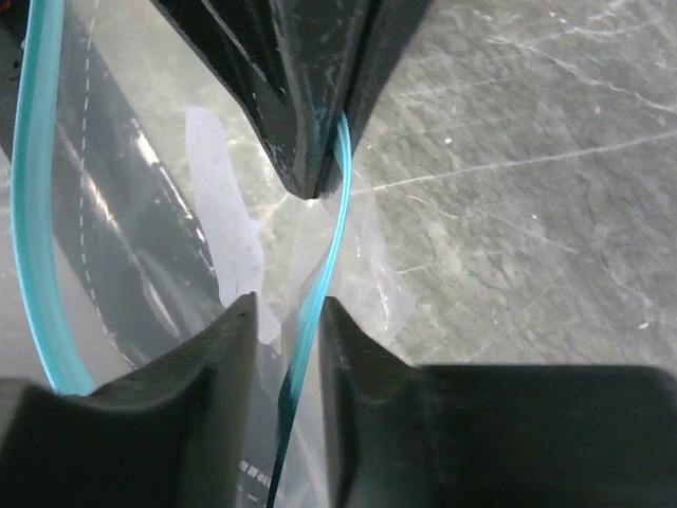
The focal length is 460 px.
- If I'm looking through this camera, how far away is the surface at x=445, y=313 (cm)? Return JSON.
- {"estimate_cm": 40.3}
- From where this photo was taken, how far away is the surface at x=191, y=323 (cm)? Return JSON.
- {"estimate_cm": 39.4}
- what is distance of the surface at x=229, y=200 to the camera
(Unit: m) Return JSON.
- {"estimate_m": 0.402}
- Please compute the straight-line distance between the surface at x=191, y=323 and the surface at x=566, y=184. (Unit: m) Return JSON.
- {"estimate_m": 0.347}
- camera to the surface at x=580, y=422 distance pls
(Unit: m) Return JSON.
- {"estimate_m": 0.033}
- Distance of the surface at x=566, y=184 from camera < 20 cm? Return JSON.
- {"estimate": false}
